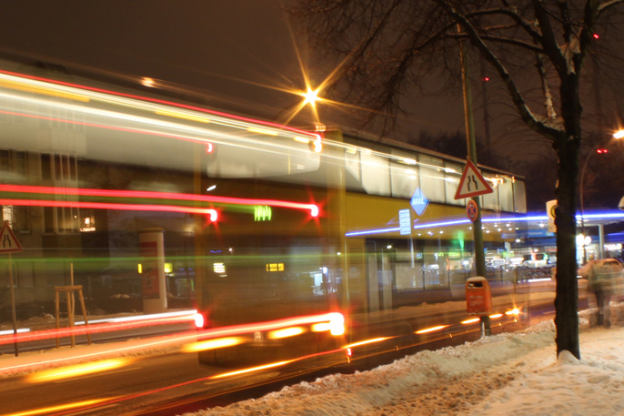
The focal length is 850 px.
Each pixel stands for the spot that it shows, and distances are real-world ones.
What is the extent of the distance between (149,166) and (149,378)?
4.15 m

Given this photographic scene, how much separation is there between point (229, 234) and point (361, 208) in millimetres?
5421

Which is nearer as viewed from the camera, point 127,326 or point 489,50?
point 489,50

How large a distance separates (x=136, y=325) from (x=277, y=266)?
8.97m

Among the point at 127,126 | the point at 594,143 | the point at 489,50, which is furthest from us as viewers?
the point at 594,143

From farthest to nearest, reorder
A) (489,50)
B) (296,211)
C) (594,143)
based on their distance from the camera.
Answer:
(594,143)
(296,211)
(489,50)

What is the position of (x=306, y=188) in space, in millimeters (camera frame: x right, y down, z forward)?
(-170, -415, 19500)

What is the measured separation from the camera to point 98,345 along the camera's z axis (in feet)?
75.2

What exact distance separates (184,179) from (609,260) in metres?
11.3

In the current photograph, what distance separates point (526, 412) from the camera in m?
8.44

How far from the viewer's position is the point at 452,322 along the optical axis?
87.4 feet

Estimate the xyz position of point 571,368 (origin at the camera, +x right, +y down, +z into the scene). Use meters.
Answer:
(3.29, 2.06, 10.99)

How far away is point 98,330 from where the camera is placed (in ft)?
82.0

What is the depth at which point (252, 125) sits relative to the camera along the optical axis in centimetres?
1839

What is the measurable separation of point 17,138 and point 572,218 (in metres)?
9.24

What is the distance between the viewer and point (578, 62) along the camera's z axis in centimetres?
1355

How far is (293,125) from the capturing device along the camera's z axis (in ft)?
63.9

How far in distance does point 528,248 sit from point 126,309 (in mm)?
47724

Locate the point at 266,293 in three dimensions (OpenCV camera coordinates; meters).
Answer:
(-1.03, 1.88, 18.38)

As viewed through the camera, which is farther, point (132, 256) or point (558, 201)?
point (132, 256)

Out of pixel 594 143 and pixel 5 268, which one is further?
pixel 594 143

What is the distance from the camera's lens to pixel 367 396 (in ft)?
36.5

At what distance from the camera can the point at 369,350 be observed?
1921cm
